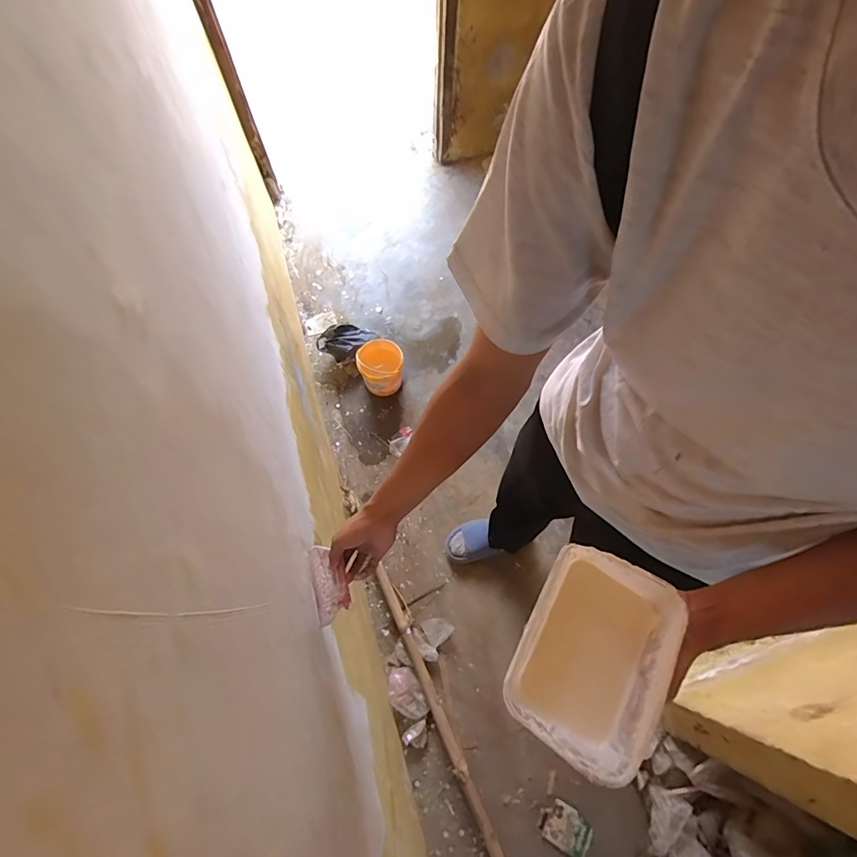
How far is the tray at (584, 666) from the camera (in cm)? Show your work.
Edges: (641, 568), (562, 760)
True size ≈ 19.1 cm
Apparent size = √((641 - 562)² + (760 - 568)²) = 208 px
Focal length ≈ 420 px
Depth = focal length · true size / apparent size = 420 · 19.1 / 208 = 38.6 cm
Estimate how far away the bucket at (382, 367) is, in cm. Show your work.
Edges: (379, 338), (379, 397)
True size ≈ 20.8 cm
Apparent size = 397 - 338 = 59 px
Depth = focal length · true size / apparent size = 420 · 20.8 / 59 = 148.1 cm
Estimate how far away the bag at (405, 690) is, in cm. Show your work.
Edges: (395, 666), (415, 721)
True size ≈ 16.4 cm
Apparent size = √((415 - 395)² + (721 - 666)²) = 59 px
Depth = focal length · true size / apparent size = 420 · 16.4 / 59 = 116.7 cm
